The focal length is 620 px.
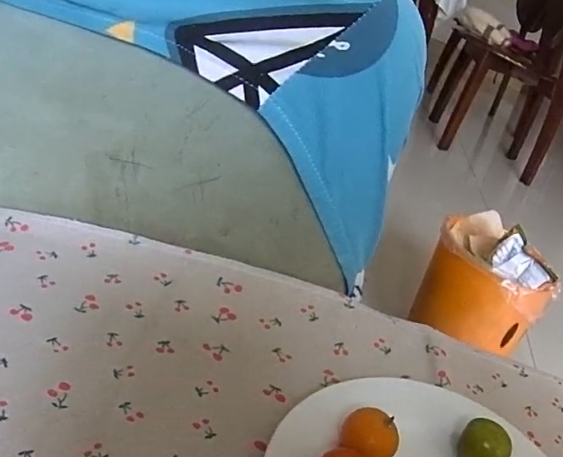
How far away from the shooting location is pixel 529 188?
7.292ft

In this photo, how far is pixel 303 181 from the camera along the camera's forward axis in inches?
15.56

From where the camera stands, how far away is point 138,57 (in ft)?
1.224

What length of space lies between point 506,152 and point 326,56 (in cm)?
238.3

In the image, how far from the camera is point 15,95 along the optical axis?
38.9cm

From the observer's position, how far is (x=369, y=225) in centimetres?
42.1

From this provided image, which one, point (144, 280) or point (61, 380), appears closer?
point (61, 380)

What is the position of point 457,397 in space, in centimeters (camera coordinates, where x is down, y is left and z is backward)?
(10.0, -11.3, -37.1)

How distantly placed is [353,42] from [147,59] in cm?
12.4

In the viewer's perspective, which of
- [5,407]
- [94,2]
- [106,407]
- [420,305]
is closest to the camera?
[5,407]

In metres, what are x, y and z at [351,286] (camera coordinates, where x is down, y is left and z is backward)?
(0.041, -0.052, -0.456)

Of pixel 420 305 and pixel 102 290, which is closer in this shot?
pixel 102 290

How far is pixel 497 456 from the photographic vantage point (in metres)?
0.318

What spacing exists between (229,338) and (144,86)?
0.545 ft

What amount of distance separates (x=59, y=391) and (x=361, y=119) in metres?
0.238

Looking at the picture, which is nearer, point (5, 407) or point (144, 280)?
point (5, 407)

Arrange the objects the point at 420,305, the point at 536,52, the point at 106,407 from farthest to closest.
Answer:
1. the point at 536,52
2. the point at 420,305
3. the point at 106,407

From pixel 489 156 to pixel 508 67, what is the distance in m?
0.392

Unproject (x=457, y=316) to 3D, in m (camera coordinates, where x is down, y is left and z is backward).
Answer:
(0.113, -0.250, -0.851)

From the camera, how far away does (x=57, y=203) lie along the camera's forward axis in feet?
1.381

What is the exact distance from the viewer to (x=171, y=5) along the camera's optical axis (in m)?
0.356

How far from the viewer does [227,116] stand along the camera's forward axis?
0.386m

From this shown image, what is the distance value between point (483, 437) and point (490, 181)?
188.7 centimetres
